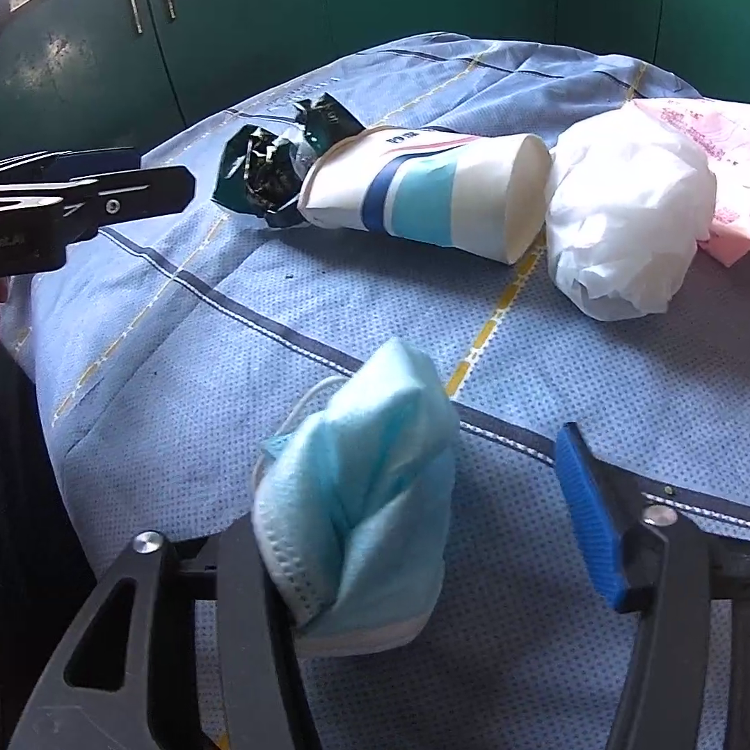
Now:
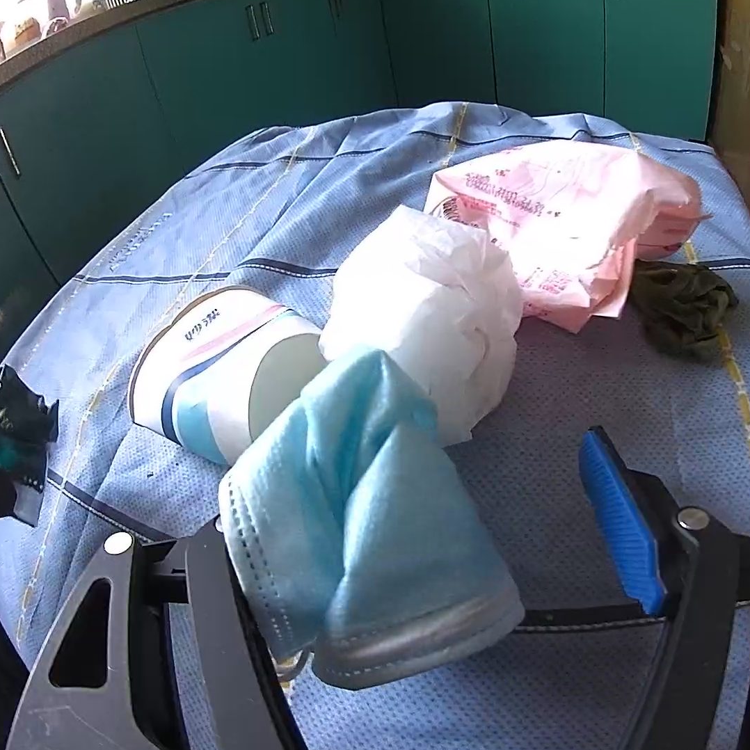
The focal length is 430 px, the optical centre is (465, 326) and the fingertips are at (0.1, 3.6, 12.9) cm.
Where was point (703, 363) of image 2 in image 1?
out of view
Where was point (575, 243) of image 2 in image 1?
[746, 191]
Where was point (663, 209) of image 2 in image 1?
out of view
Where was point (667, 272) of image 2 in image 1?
out of view
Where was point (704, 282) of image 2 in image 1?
out of view
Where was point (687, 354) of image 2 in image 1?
out of view
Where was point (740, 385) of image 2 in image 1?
out of view
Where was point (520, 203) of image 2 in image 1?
[705, 145]
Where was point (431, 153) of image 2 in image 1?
[611, 94]
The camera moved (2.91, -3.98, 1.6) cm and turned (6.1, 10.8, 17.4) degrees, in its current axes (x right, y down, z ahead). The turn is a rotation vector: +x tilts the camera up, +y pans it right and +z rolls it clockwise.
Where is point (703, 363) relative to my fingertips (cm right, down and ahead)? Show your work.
Same point in image 1: out of view, so can't triangulate
Depth by eye ≈ 16.0 cm
Right of the camera ≈ 10.0 cm
Down from the camera ≈ 1.6 cm
From the fingertips = (right, down, depth) - fingertips = (10.0, 1.6, 16.0) - (0.1, 3.6, 12.9) = (9.9, -2.0, 3.1) cm
Between the fingers? no
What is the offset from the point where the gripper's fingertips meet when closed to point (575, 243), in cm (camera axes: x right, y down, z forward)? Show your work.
Same point in image 1: (746, 191)
Lens distortion: too large to triangulate
Depth by eye ≈ 15.4 cm
Right of the camera ≈ 4.1 cm
Down from the camera ≈ -3.1 cm
From the fingertips = (right, down, depth) - fingertips = (4.1, -3.1, 15.4) - (0.1, 3.6, 12.9) = (4.0, -6.7, 2.5) cm
Between the fingers? no
